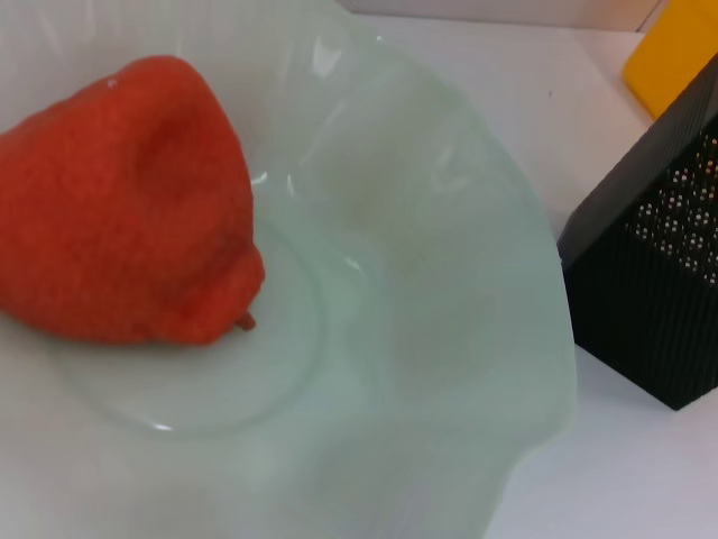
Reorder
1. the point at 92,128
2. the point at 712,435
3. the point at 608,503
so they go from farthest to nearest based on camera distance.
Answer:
the point at 712,435
the point at 608,503
the point at 92,128

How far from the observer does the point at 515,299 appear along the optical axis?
223 mm

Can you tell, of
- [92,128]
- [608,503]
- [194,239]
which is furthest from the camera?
[608,503]

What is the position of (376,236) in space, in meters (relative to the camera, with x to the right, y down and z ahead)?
(0.009, -0.014, 0.257)

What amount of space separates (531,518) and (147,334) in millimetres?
135

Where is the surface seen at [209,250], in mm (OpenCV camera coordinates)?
(-39, -6, 190)

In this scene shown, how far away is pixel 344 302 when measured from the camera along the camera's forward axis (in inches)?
9.70

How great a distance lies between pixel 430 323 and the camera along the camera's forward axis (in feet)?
0.778

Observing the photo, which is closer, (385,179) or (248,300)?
(248,300)

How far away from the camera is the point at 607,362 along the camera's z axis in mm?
270

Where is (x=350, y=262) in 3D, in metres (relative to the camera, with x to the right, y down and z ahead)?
(0.000, -0.004, 0.256)

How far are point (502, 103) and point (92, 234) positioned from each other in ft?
0.800

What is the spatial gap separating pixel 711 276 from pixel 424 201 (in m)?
0.098

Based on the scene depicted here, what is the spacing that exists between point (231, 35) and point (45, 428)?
14.5 centimetres

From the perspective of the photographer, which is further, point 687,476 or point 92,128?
point 687,476

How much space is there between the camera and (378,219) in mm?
257

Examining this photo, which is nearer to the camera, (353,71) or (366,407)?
(366,407)

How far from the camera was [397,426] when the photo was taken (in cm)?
21.9

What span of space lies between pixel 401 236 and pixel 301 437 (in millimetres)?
83

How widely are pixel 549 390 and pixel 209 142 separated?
0.121 metres

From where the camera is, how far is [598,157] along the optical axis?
0.352m

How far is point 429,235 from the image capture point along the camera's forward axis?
24.7 cm

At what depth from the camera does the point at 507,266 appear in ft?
0.750
